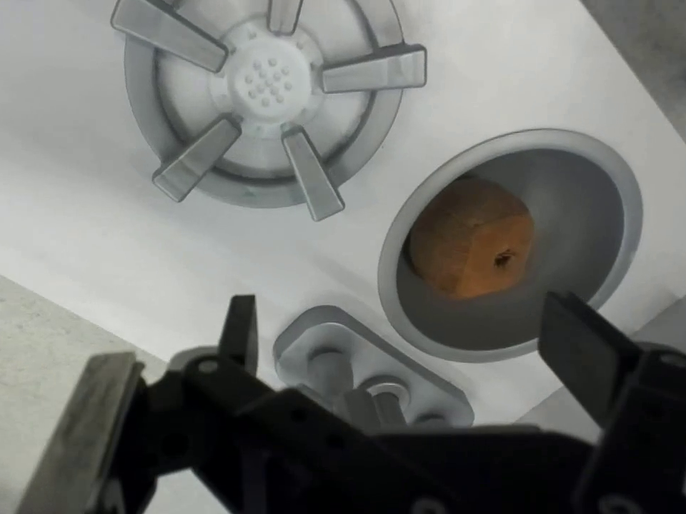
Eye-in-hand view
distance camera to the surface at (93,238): 298 mm
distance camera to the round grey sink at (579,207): 360 mm
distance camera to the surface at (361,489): 72 mm
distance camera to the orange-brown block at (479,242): 339 mm
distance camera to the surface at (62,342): 1032 mm
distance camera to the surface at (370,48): 261 mm
